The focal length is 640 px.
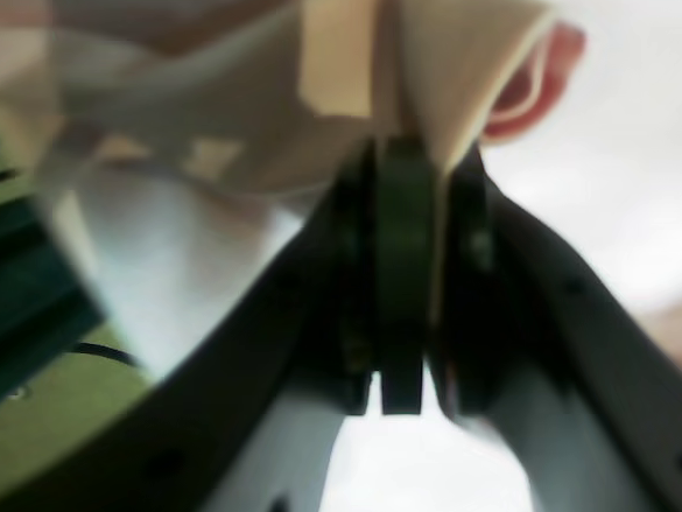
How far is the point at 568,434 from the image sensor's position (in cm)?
6.8

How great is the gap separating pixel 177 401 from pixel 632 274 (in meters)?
0.106

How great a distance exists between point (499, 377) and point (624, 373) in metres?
0.025

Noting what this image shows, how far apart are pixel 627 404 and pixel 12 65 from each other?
138 millimetres

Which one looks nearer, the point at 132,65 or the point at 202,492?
the point at 202,492

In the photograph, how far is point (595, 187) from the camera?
130mm

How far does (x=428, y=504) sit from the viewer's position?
0.167 metres

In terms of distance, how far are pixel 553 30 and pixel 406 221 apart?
59 mm

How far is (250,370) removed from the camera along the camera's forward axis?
2.80 inches

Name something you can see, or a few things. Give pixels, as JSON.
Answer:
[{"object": "T-shirt", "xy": [438, 50]}]

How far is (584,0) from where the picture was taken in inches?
4.60

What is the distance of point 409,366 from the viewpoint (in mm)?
93

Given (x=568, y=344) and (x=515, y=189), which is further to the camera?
(x=515, y=189)

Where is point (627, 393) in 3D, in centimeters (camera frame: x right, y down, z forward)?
(2.9, 1.4, 6.2)

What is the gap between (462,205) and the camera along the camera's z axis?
0.094 m

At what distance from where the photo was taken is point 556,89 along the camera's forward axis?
0.124m

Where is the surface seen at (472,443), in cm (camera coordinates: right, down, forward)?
(3.3, 4.7, 15.8)
